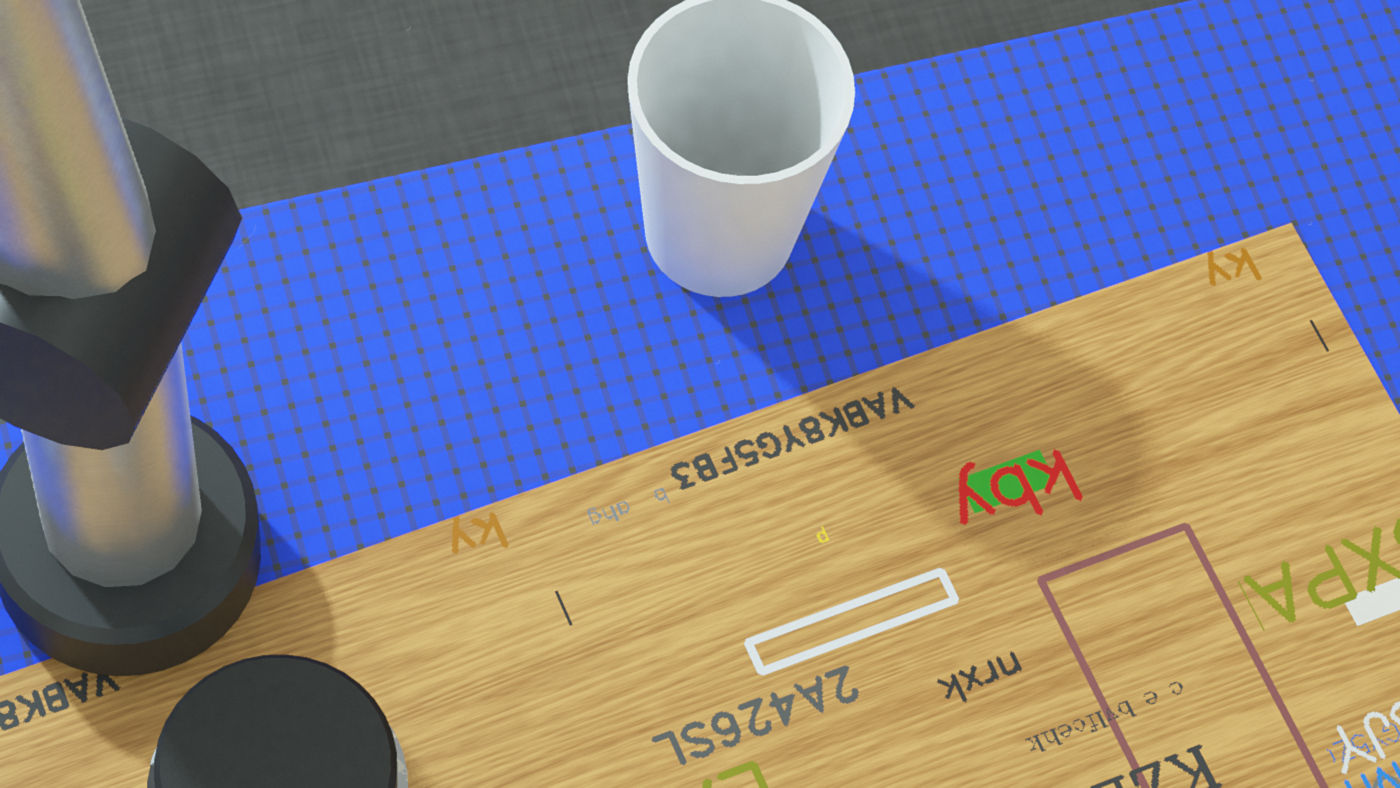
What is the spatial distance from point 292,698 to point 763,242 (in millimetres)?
265

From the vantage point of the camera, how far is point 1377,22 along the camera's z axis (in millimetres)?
1384

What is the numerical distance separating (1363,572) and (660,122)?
0.969 feet

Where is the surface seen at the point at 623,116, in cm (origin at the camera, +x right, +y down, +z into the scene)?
(-4.5, -16.3, 212.0)

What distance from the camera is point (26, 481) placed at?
1216 mm

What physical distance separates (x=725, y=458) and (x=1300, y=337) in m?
0.218

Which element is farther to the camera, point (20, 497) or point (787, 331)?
point (787, 331)

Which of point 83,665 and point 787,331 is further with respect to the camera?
point 787,331

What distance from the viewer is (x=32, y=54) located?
93.7 cm

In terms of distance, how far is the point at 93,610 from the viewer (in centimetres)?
119.6

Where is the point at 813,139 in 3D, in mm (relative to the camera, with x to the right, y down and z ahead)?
(40, -90, 1277)

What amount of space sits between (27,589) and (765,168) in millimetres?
312

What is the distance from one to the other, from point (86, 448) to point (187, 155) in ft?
0.354

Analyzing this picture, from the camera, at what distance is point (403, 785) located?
1111 millimetres

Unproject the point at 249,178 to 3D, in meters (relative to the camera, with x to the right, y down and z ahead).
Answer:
(-0.260, -0.124, 2.083)

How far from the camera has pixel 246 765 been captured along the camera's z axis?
1.090 meters

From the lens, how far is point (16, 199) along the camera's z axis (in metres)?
0.983

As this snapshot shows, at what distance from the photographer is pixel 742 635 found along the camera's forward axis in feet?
4.089

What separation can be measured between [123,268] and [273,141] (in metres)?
1.073

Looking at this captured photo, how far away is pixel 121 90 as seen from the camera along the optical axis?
82.84 inches
